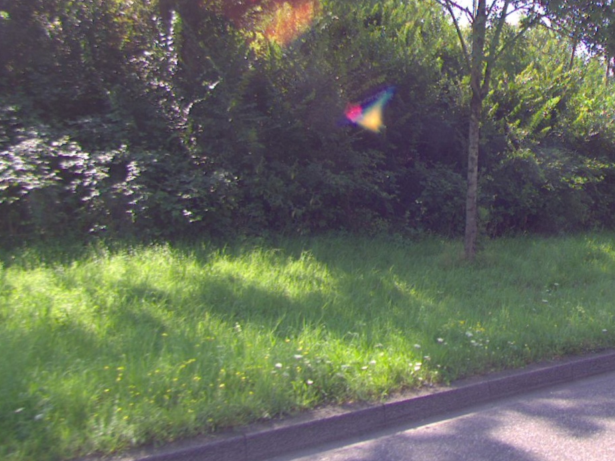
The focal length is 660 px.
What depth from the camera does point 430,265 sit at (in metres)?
10.1

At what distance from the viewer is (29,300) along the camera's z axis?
21.4ft

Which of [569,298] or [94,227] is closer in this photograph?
[569,298]

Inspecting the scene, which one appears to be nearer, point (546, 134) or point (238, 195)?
point (238, 195)

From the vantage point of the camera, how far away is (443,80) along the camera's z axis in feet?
46.3

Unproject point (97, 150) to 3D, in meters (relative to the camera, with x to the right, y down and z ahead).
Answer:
(-3.23, -1.22, 11.15)

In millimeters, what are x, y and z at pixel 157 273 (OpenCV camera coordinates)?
(-1730, 491, 8328)

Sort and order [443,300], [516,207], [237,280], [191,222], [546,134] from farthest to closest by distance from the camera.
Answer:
[546,134] > [516,207] > [191,222] > [237,280] > [443,300]

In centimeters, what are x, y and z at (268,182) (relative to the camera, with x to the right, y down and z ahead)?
(-64, -81, 1182)

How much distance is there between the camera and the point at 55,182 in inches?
386

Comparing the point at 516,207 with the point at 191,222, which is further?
the point at 516,207

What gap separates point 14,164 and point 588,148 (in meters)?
12.5

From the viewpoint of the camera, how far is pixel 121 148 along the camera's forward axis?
12.1 metres

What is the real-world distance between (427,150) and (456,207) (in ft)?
8.99

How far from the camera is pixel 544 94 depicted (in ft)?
53.2

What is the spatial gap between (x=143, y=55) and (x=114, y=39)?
57.2 inches

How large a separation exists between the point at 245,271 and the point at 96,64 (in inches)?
250

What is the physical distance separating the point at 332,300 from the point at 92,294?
2450mm

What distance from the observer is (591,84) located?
19871 mm

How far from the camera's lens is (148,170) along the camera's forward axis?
10886 millimetres

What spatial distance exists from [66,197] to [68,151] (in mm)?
910

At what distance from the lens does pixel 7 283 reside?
299 inches

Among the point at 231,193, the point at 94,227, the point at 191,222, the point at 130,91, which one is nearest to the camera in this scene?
the point at 94,227
